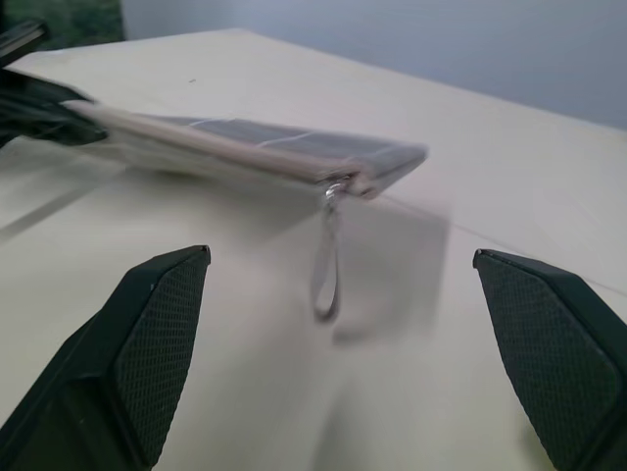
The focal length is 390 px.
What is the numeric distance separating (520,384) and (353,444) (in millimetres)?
95

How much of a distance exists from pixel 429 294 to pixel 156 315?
18.1 cm

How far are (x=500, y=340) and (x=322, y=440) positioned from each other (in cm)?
9.4

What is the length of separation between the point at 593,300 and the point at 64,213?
291mm

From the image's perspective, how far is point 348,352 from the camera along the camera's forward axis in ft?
0.613

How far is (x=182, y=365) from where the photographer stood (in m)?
0.080

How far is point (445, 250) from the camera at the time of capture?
261 millimetres

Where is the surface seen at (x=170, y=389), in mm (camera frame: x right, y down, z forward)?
(-26, 29, 73)

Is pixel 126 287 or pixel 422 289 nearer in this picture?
pixel 126 287

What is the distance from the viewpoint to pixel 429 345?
0.192 m

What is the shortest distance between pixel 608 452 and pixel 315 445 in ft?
0.367

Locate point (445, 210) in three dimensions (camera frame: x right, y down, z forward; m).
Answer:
(0.108, -0.020, 0.305)

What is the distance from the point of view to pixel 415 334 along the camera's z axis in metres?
0.198

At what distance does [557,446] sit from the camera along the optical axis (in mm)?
67

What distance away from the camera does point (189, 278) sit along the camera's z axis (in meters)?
0.088

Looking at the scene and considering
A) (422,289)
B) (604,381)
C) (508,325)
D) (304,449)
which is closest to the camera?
(604,381)

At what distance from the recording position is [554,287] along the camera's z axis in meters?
0.071

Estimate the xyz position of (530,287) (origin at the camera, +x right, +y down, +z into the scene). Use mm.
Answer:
(45, 11, 77)

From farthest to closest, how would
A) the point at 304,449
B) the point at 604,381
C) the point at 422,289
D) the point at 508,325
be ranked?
the point at 422,289
the point at 304,449
the point at 508,325
the point at 604,381

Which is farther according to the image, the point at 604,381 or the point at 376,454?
the point at 376,454

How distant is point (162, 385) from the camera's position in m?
0.070

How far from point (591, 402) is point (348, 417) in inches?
4.60

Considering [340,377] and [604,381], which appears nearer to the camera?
[604,381]
